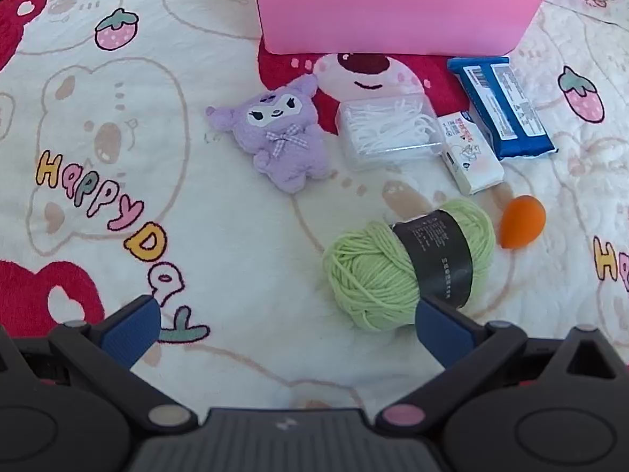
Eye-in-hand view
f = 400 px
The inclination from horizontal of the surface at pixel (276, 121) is 6 deg.
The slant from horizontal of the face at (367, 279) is 35 deg.
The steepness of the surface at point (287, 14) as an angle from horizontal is 83 deg.
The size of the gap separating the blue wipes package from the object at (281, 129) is 14.2 centimetres.
